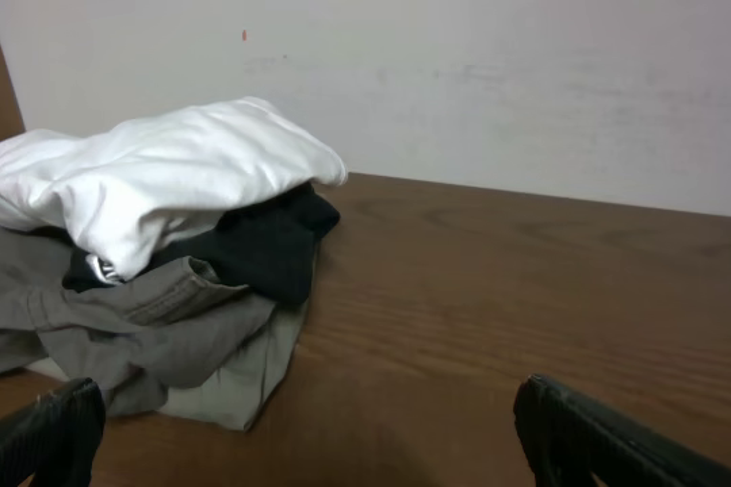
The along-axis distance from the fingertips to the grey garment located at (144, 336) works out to 4.9 inches.
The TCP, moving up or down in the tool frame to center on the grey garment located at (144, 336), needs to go 3.2 inches down.
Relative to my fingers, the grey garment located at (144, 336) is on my left.
